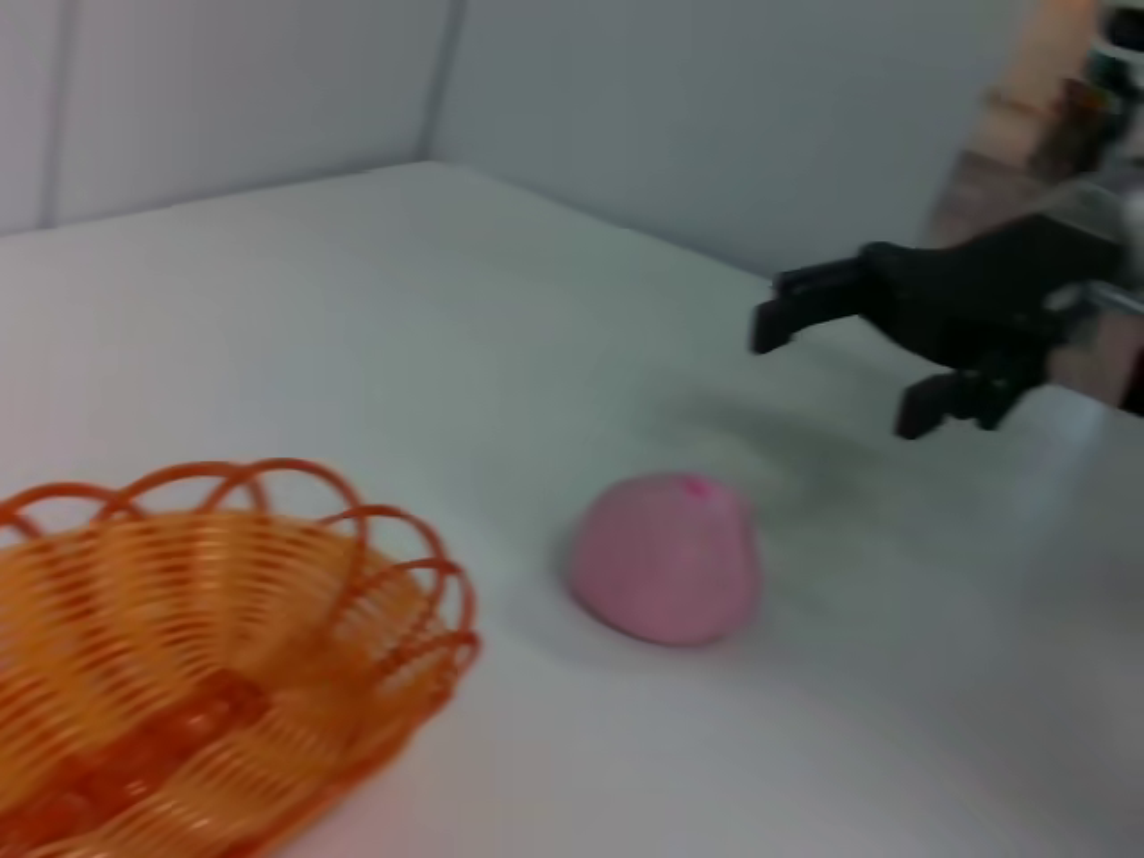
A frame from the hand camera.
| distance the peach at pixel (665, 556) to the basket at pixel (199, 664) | 136 mm |
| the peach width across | 61 mm |
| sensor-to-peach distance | 331 mm |
